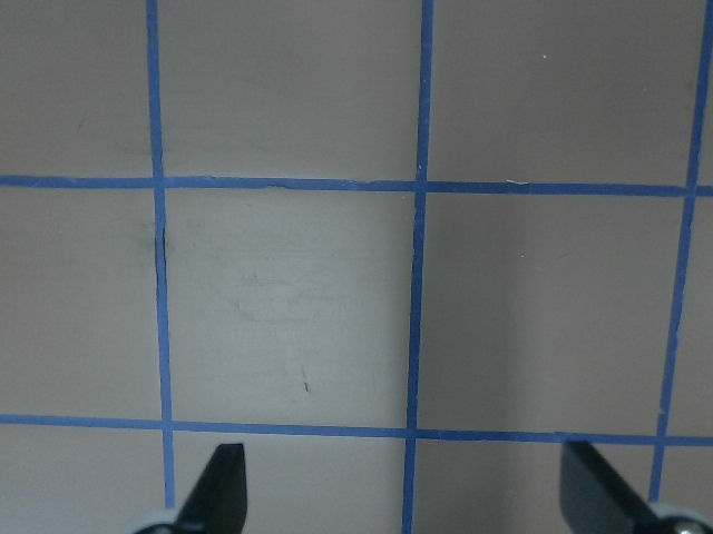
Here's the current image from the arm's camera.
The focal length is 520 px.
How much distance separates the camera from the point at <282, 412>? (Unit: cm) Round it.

About 50 centimetres

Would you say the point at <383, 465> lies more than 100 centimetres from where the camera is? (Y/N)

N

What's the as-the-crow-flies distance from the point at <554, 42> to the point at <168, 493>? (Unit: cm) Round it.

About 56 centimetres

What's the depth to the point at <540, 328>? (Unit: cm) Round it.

About 48 centimetres

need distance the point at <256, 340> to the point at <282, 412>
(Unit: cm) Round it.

About 8 centimetres

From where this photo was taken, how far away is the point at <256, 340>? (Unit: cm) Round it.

About 49 centimetres

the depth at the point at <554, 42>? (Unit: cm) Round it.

About 44 centimetres

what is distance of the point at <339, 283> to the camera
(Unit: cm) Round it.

About 48 centimetres

